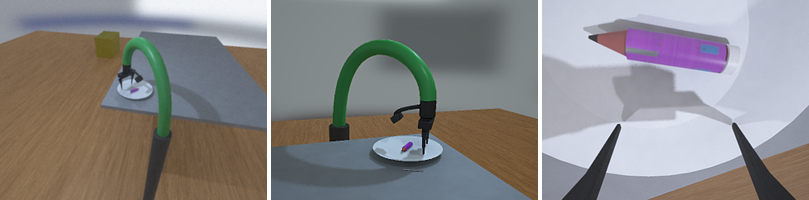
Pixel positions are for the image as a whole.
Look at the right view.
How far would I have to move to get from the plate at (662, 99) to the spot at pixel (805, 166) in a straight line?
a. 5087 millimetres b. 2608 millimetres

b

Which would the camera see as farther away: the spot at pixel (640, 111) or the marker at (672, 50)?
a. the spot at pixel (640, 111) b. the marker at (672, 50)

a

distance camera the plate at (662, 99)
a. 126 millimetres b. 480 millimetres c. 246 millimetres d. 937 millimetres

a

Is the spot at pixel (805, 166) farther from the camera than the spot at pixel (659, 198), or is it the other way around?
a. the spot at pixel (659, 198) b. the spot at pixel (805, 166)

a

How far apart are the spot at pixel (546, 71) and the marker at (672, 50) in real space, point to point?
a. 43 millimetres b. 92 millimetres c. 63 millimetres

b

